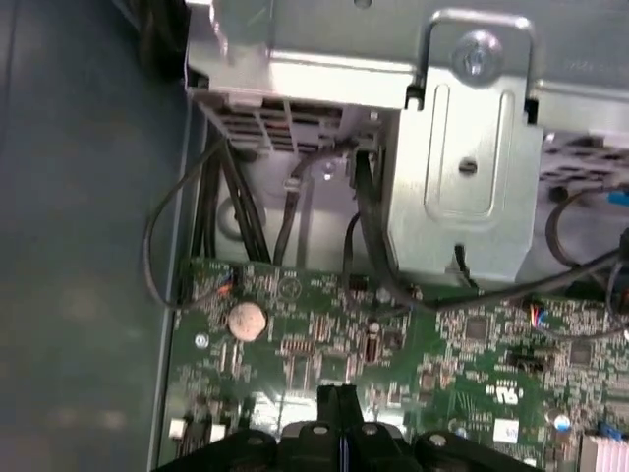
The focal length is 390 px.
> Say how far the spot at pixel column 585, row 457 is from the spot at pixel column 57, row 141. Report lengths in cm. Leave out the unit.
28.0
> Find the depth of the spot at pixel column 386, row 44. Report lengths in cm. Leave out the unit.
12.9
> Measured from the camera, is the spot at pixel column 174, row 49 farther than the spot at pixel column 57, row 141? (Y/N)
Y
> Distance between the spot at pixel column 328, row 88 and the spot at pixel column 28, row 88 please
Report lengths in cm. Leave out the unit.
8.5
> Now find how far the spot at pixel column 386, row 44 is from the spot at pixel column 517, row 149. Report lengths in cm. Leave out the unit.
5.6
